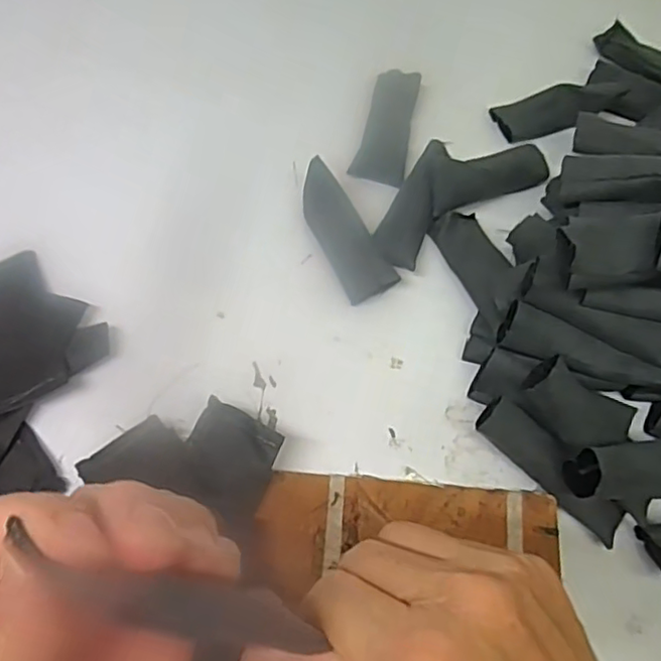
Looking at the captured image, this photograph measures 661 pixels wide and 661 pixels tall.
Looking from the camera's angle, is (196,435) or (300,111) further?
(300,111)

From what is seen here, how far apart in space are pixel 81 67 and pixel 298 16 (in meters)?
0.218

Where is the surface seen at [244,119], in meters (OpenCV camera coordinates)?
(-0.081, -0.198, 0.590)

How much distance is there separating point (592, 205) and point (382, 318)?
0.160 metres

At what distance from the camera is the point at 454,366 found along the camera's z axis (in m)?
0.436

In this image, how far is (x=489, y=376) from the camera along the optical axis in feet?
1.364

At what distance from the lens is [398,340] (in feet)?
1.446

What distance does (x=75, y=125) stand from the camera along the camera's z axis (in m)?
0.538

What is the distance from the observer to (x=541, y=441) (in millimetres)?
387

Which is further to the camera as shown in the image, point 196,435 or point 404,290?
point 404,290

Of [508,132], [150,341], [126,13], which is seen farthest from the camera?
[126,13]

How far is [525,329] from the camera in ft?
1.284

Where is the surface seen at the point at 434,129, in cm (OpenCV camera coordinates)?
(8.6, -16.5, 51.8)

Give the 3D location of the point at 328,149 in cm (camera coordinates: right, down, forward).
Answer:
(-0.1, -17.2, 59.8)

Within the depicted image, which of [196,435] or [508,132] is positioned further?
[508,132]

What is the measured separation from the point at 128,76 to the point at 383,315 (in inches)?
13.09

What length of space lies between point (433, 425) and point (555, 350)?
0.092 m

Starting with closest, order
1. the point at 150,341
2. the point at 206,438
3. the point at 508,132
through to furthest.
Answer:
the point at 206,438
the point at 150,341
the point at 508,132

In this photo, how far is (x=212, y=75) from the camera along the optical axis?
1.968 feet

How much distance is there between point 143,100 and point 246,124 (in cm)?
9.3

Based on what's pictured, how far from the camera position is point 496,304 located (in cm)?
41.8

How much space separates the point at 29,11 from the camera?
0.562 meters

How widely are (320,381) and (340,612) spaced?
26.1cm
